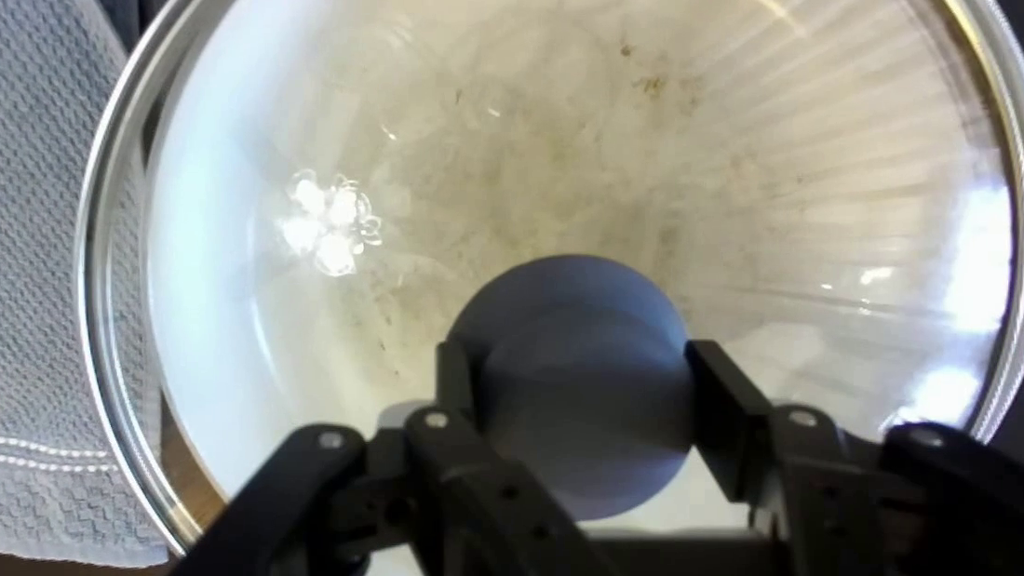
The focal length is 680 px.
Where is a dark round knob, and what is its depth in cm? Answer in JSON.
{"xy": [587, 421], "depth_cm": 14.6}
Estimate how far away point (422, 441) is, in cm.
11.8
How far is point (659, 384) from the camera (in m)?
0.146
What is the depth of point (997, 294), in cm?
19.4
